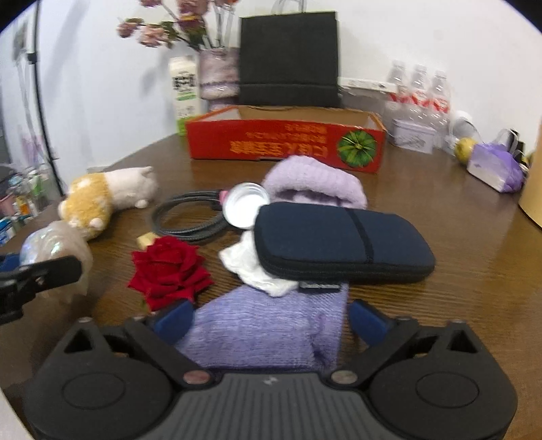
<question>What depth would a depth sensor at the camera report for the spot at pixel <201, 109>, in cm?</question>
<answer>roughly 63.1 cm</answer>
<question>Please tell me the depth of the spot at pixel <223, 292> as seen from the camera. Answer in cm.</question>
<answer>roughly 17.3 cm</answer>
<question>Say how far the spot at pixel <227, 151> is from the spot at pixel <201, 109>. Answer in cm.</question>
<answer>roughly 35.3 cm</answer>
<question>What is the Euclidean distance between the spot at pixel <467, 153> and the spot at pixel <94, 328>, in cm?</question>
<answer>roughly 64.7 cm</answer>
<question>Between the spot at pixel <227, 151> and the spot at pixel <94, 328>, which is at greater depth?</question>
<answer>the spot at pixel <227, 151></answer>
